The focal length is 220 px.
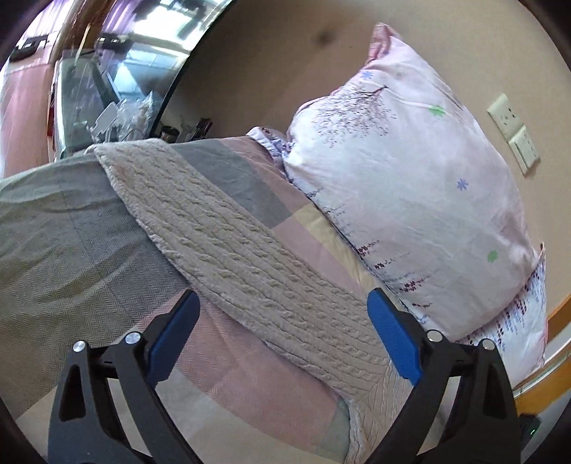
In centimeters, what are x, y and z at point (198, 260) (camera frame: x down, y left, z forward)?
(2.0, 6.3, 15.3)

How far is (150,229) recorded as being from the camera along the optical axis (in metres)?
0.14

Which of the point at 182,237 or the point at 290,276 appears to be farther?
the point at 290,276

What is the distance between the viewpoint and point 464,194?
0.23 meters

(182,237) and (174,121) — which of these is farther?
(174,121)

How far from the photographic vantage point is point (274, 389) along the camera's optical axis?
131mm

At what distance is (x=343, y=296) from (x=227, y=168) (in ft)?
0.68

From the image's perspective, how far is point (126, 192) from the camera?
0.14m

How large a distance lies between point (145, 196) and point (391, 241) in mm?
303

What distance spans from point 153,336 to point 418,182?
0.31 metres

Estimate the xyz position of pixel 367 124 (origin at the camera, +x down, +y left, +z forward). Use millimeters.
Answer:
(-155, -118, 268)

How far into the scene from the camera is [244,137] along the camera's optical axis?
33.9cm

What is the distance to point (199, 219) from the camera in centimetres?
17.7

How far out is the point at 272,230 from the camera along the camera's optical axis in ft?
0.77

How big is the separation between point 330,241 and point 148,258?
0.24 meters

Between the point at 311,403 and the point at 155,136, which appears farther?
the point at 155,136

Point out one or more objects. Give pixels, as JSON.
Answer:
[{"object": "patchwork bedspread", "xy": [71, 256]}, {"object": "beige cable-knit sweater", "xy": [249, 256]}, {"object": "glass partition", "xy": [107, 89]}]

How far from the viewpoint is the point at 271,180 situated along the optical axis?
29.5cm
